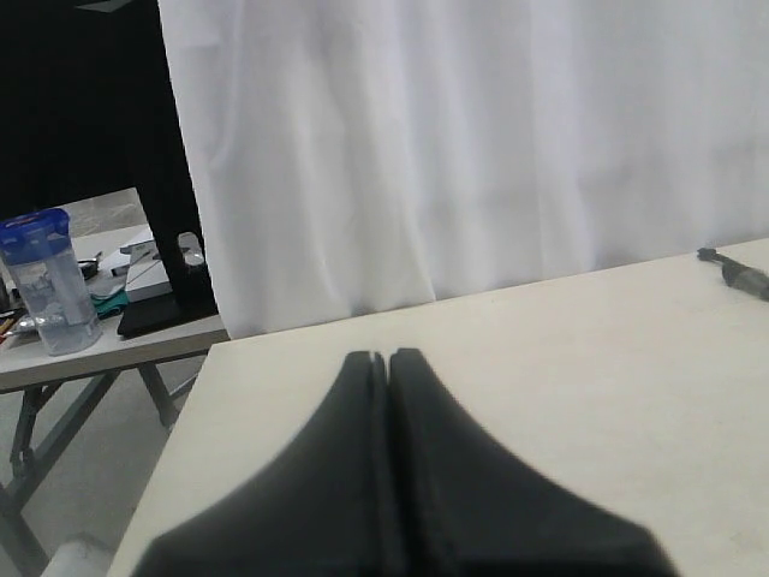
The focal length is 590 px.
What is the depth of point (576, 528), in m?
0.056
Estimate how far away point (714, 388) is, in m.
0.480
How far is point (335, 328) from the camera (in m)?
0.712
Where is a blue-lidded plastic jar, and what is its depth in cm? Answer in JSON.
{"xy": [36, 245], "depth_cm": 72.5}
